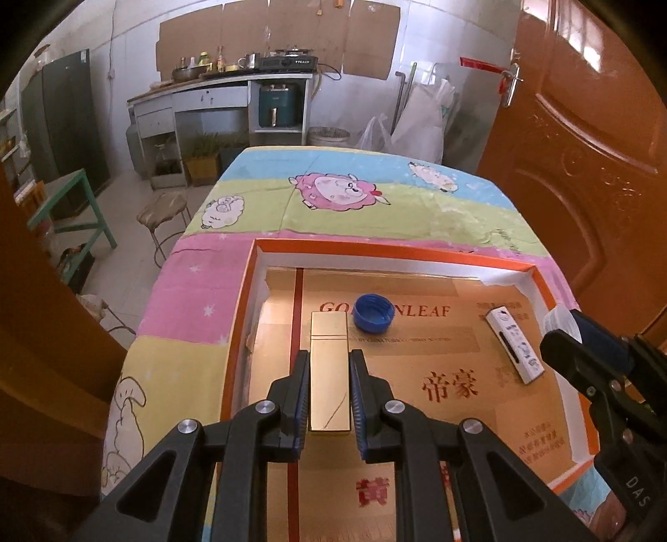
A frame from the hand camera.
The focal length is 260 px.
Would a ruler show the blue cap as wider than 2 centimeters? Return JSON.
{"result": true}
Find the real distance, not the image one, between the blue cap at (374, 311) and the small white box at (505, 328). [cm] Roughly is fine. Return JSON.
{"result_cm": 13}
Identify whichever of the orange-rimmed cardboard tray and the stool at (165, 206) lies farther from the camera. Return JSON.
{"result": "stool"}
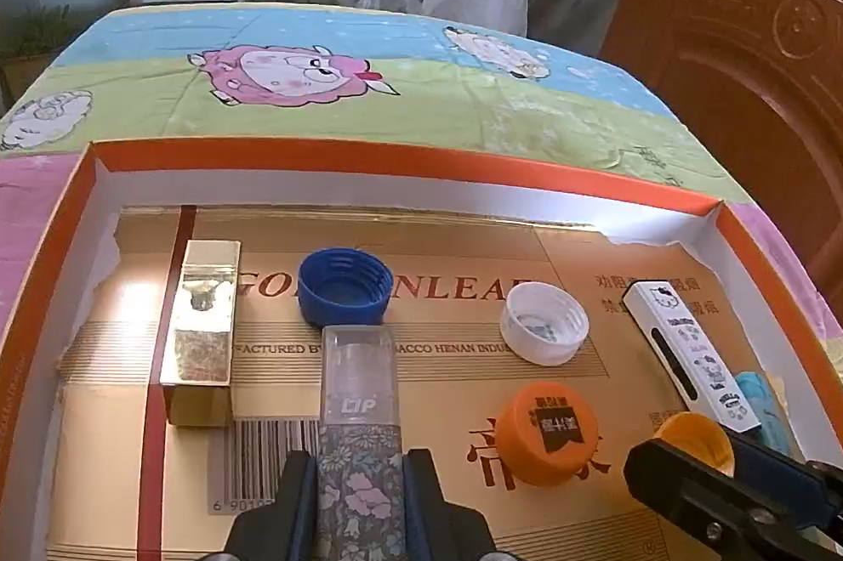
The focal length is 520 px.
Find the real distance, not the image one, between the blue cap at (345, 284) and the white cap at (543, 325). [cm] Roughly is fine. Return JSON.
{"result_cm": 7}
